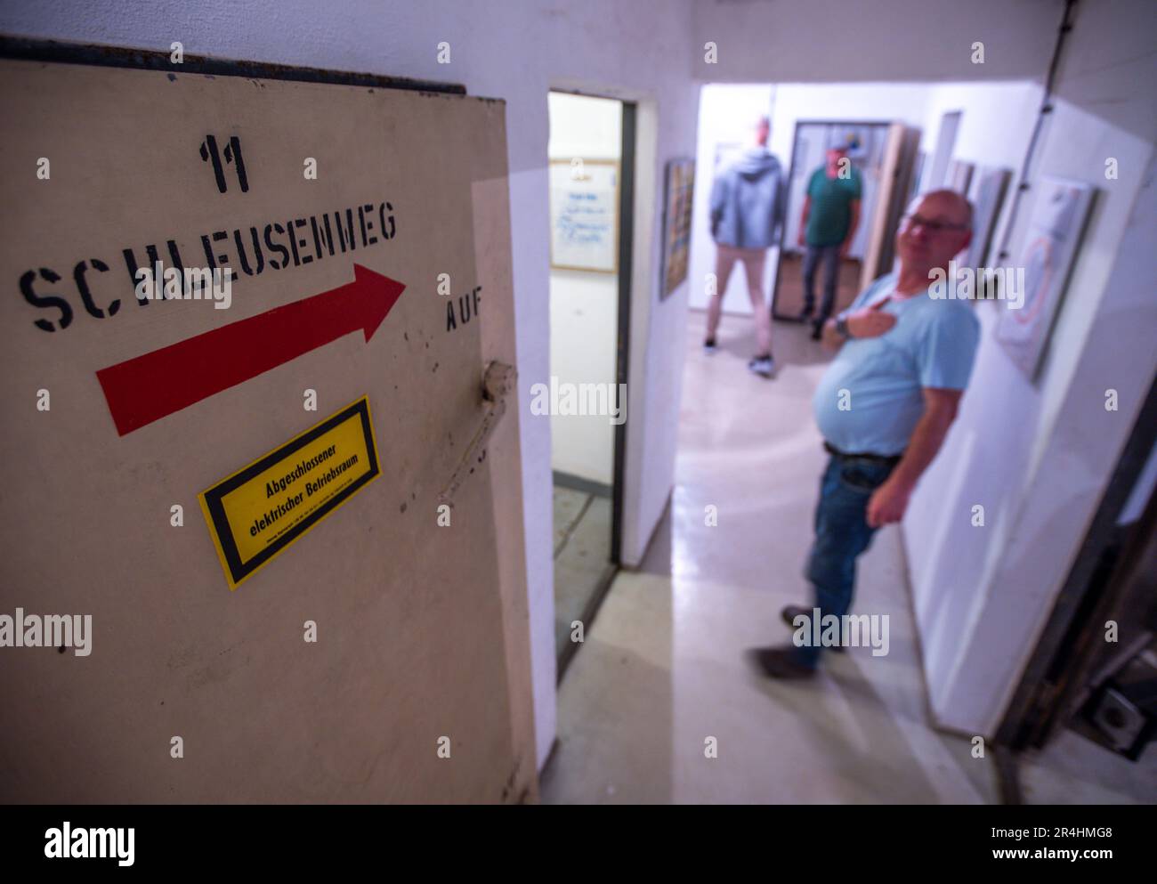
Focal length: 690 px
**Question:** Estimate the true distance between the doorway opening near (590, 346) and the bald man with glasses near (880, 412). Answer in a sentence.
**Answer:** The real-world distance between the doorway opening near (590, 346) and the bald man with glasses near (880, 412) is approximately 129 centimeters.

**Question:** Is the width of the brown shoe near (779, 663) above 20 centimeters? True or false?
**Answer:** False.

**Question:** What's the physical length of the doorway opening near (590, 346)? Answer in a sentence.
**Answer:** End to end, the doorway opening near (590, 346) spans about 234 centimeters.

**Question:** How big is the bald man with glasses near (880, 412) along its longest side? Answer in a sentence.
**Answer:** Along its longest axis, the bald man with glasses near (880, 412) measures 147 centimeters.

